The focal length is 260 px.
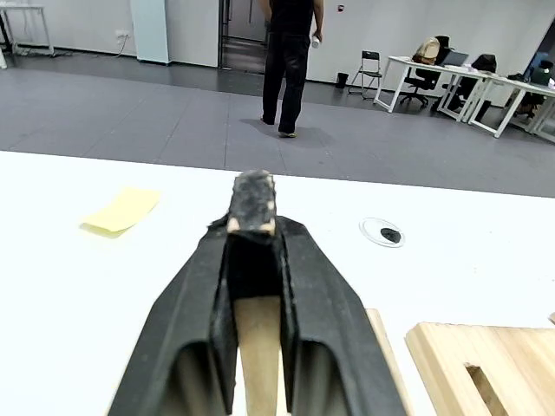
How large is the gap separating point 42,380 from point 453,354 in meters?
0.29

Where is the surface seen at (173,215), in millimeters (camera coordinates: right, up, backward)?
(-121, 1, -322)

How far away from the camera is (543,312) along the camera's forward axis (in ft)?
0.94

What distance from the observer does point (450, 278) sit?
30.8 centimetres

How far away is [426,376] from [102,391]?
226 mm

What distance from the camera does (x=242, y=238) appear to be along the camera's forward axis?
6.4 cm

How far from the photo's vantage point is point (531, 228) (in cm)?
43.8

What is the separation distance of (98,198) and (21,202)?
0.08 meters

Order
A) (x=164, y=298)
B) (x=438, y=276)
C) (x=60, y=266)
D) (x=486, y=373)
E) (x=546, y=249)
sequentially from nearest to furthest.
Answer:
(x=164, y=298), (x=486, y=373), (x=60, y=266), (x=438, y=276), (x=546, y=249)

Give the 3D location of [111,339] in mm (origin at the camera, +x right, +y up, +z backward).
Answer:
(-118, -91, -195)

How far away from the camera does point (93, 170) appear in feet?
1.22

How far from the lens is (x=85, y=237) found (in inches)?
10.69

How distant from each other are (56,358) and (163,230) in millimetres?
147

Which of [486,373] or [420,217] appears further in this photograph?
[420,217]

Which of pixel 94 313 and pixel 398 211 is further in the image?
pixel 398 211

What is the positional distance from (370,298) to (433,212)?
0.25 meters

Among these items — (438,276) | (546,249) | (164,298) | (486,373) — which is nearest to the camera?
(164,298)

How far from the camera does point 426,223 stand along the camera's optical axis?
1.318 ft

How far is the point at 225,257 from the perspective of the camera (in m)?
0.07

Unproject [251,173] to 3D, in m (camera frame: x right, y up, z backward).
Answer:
(-0.007, 0.013, -0.083)

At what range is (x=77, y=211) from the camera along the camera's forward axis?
0.987 feet

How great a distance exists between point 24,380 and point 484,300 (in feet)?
1.35

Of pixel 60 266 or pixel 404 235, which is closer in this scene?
pixel 60 266
